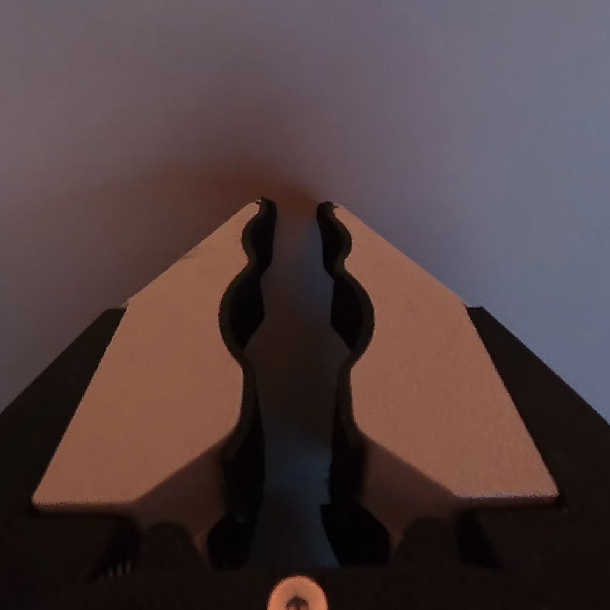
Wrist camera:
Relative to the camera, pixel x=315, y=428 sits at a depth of 14.4 cm.
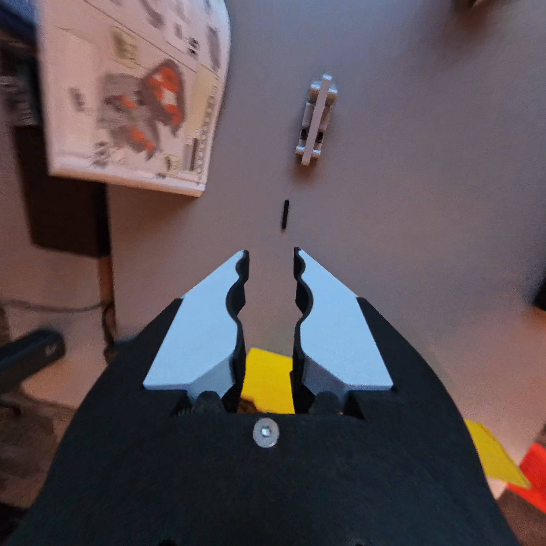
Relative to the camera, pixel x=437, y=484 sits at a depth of 4.3 cm.
